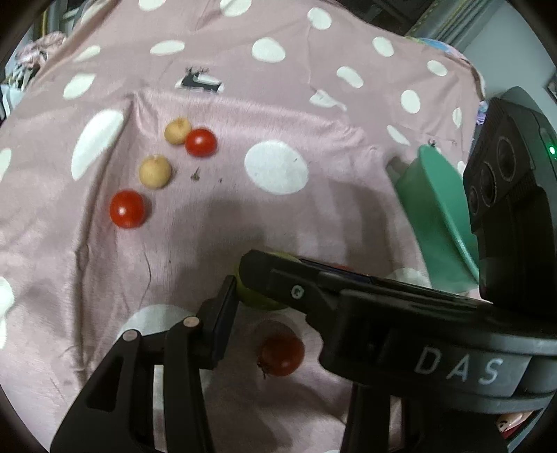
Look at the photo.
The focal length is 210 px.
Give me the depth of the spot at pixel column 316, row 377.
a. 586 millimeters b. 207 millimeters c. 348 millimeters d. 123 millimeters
d
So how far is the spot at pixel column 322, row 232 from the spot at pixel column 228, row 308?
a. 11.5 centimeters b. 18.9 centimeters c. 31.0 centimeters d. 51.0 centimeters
a
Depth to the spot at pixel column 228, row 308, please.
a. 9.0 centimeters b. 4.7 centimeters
a
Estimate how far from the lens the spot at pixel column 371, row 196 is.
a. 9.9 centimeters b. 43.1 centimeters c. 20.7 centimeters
c
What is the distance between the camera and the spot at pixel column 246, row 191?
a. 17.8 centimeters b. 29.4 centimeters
a
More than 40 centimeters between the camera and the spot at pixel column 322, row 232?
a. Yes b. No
b
